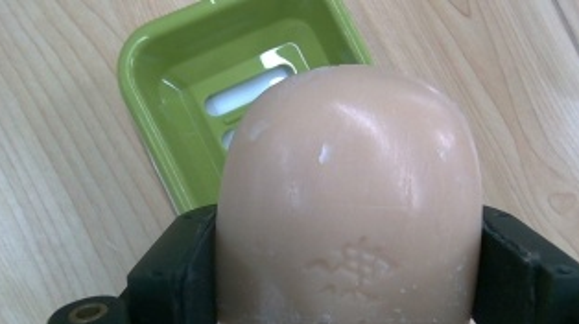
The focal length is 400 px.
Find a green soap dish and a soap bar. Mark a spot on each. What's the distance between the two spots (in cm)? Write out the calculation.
Green soap dish: at (220, 50), depth ~ 17.1 cm
Soap bar: at (349, 219), depth ~ 7.5 cm
Difference across the image ~ 8.7 cm
Depth difference = 17.1 - 7.5 = 9.6 cm
Straight-line distance = sqrt(difference across the image**2 + depth difference**2) = sqrt(8.7**2 + 9.6**2) = 13.0 cm
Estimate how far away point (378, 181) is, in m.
0.074
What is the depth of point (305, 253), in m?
0.076
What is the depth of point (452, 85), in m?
0.198
